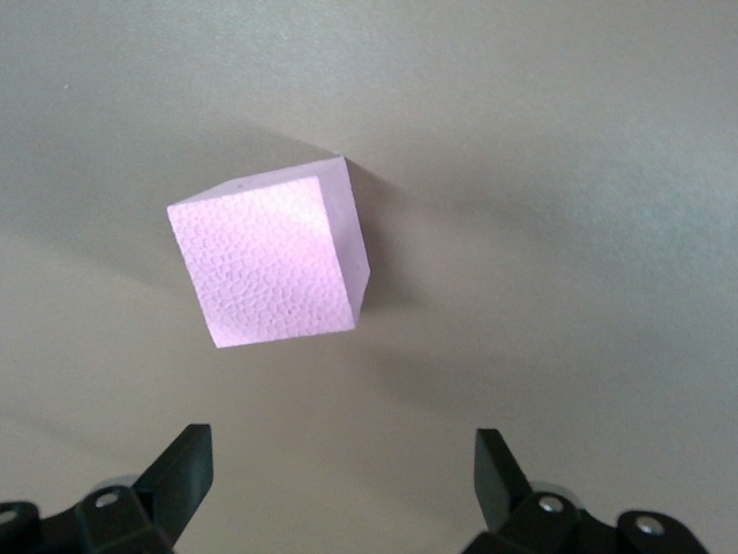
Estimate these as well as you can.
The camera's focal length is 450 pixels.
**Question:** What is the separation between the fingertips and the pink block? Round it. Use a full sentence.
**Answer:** The pink block sits 3 in from the gripper's fingertips.

